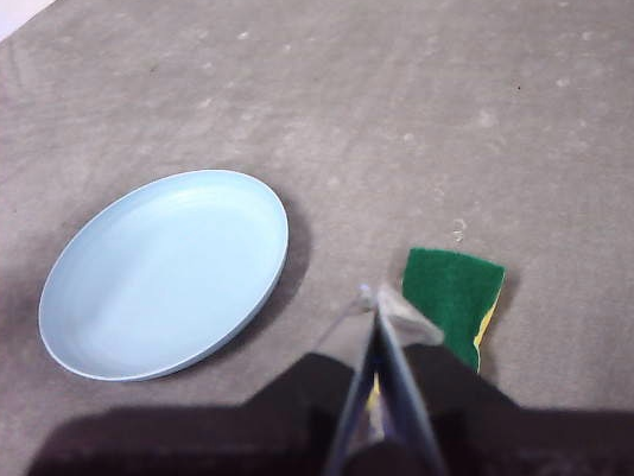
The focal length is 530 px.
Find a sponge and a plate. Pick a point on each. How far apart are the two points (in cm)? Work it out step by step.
Sponge: at (454, 287), depth: about 35.3 cm
Plate: at (160, 279), depth: about 44.1 cm
Difference in the image plane: about 22.9 cm
Depth difference = 44.1 - 35.3 = 8.8 cm
Distance = sqrt(difference in the image plane^2 + depth difference^2) = sqrt(22.9^2 + 8.8^2) = 24.5 cm
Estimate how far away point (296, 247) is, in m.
0.445
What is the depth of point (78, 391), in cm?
38.9
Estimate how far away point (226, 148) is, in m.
0.553
